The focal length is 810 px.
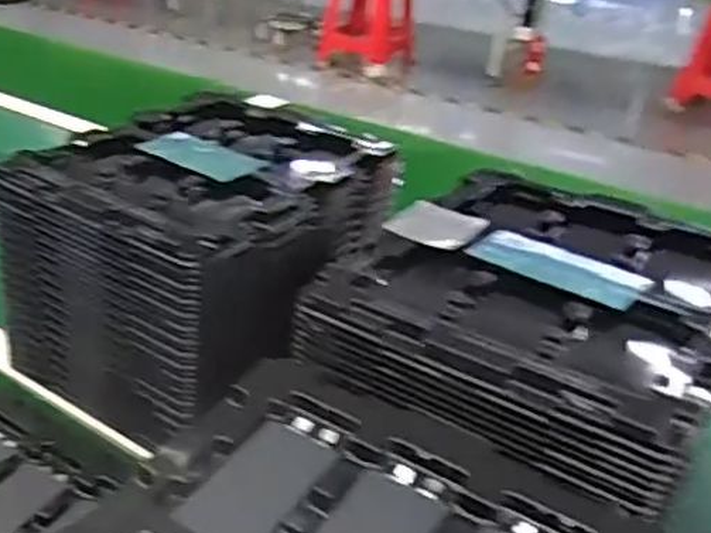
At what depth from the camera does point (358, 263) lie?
529mm

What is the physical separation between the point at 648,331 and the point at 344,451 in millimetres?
205

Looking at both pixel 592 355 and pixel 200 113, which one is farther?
pixel 200 113

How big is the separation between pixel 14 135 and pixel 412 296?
1.135 metres

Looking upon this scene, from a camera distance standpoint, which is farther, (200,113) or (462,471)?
(200,113)

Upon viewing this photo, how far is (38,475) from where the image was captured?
1.820 ft

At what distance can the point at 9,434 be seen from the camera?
580 millimetres

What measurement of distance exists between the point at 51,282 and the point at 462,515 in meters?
0.364

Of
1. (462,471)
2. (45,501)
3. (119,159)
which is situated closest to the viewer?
(462,471)

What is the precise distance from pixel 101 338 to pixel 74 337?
3.2 cm

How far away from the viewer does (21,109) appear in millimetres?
1401

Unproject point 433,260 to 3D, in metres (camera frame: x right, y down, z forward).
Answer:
(0.048, -0.003, 0.546)

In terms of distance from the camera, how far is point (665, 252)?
0.577 metres

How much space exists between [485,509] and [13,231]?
40.9 centimetres

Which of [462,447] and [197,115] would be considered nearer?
[462,447]

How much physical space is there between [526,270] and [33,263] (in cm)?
35.5

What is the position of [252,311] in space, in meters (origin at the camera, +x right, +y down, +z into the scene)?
(-0.093, 0.041, 0.723)

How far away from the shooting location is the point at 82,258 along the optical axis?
22.03 inches

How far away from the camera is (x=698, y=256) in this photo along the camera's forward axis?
1.888 feet

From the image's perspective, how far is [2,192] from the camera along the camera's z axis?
1.917 feet

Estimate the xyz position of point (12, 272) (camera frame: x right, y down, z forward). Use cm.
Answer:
(-27.2, 0.4, 60.9)

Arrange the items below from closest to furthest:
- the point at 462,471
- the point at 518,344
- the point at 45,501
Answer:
the point at 462,471
the point at 518,344
the point at 45,501

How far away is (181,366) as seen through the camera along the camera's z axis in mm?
556
